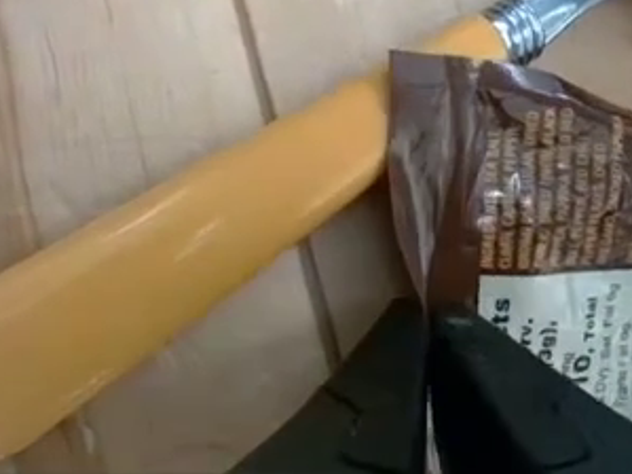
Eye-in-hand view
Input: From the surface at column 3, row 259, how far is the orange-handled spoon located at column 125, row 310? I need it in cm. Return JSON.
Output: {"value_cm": 1.7}
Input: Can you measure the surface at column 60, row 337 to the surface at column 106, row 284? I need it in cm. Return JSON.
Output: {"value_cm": 0.8}
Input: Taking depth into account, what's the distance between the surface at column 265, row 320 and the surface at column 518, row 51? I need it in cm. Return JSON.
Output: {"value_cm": 5.6}
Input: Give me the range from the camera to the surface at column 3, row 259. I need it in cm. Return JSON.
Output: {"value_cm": 8.7}
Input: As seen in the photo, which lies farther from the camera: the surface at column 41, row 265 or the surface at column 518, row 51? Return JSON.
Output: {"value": "surface at column 518, row 51"}
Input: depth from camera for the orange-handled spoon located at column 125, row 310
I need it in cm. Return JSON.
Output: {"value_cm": 8.4}
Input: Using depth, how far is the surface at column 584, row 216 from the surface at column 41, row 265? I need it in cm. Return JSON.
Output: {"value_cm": 7.4}
